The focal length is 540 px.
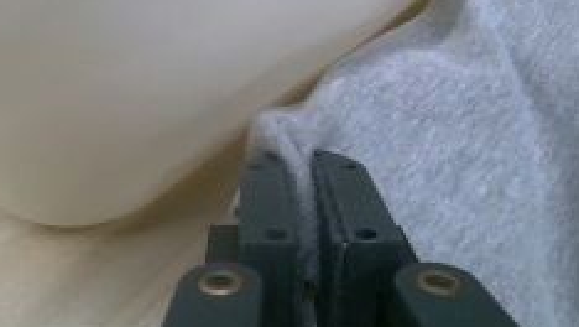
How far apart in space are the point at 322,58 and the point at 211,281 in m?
0.108

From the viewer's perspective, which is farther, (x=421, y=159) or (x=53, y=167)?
(x=421, y=159)

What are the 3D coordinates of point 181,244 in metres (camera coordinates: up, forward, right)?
(-0.022, 0.146, -0.030)

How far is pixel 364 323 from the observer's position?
0.081 metres

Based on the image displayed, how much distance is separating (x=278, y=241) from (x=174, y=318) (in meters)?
0.021

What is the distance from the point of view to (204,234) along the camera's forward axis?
0.148m

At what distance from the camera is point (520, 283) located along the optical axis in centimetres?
13.1

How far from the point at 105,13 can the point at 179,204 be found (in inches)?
3.02

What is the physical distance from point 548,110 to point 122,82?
5.07 inches

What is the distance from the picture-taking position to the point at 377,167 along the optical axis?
0.140 meters

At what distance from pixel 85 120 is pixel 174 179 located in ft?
0.159

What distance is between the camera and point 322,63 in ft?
0.559

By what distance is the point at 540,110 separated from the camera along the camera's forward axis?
0.551 ft

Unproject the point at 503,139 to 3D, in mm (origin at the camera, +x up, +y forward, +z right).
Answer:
(7, 155, 60)

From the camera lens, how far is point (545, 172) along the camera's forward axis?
0.512ft

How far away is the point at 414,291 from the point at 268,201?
3.0cm

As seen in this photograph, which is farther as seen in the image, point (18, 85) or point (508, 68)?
point (508, 68)

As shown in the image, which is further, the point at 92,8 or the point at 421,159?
the point at 421,159

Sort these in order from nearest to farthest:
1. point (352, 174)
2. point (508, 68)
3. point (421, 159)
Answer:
point (352, 174) < point (421, 159) < point (508, 68)

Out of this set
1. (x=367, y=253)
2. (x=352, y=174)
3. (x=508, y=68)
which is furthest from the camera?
(x=508, y=68)

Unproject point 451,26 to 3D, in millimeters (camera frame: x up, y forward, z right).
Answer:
(44, 177, 52)

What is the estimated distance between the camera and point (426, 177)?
0.467 feet

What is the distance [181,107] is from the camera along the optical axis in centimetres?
12.4
